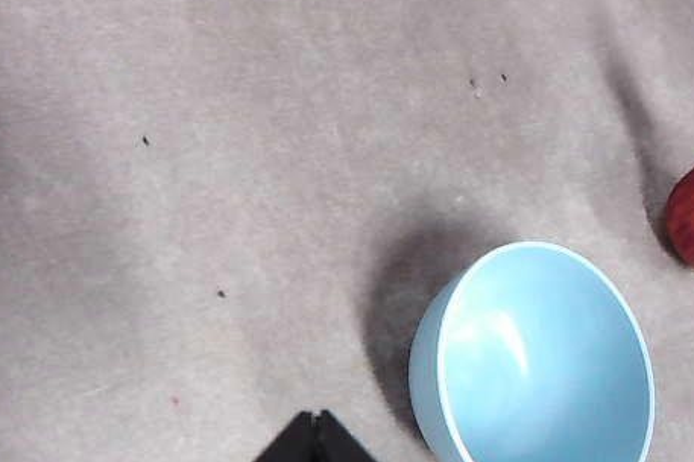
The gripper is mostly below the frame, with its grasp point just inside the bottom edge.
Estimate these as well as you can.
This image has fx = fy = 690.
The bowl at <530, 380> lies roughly 0.254m from the fingertips.
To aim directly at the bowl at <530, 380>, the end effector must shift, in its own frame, down.
